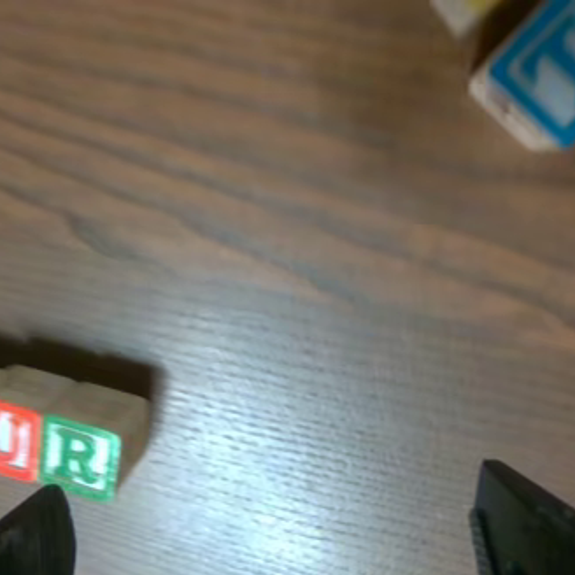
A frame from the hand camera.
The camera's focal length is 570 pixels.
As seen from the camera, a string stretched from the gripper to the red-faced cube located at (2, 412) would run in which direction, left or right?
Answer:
left
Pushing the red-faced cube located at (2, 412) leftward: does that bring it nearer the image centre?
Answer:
no
